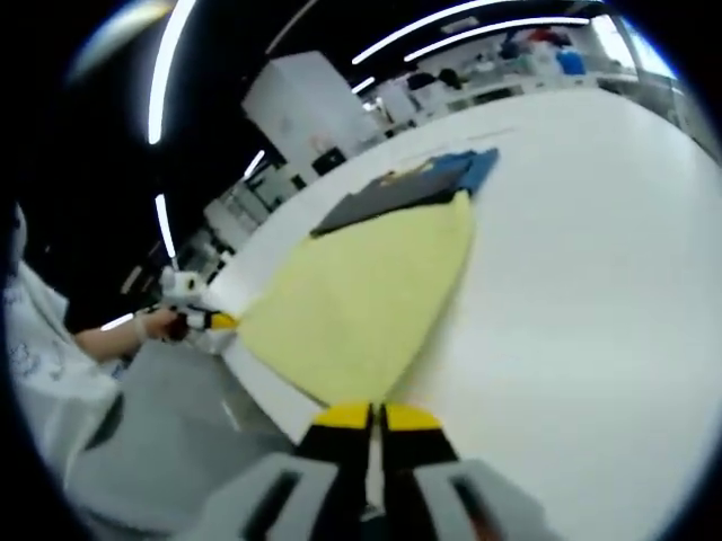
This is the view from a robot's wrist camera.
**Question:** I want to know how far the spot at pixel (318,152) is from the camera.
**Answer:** 2.604 m

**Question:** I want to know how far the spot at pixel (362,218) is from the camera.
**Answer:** 0.361 m

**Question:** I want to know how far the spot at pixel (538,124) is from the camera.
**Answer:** 0.296 m

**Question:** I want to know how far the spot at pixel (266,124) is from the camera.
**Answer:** 2.530 m

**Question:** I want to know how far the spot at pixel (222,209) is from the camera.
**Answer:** 5.009 m

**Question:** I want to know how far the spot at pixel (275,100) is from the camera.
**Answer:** 2.175 m

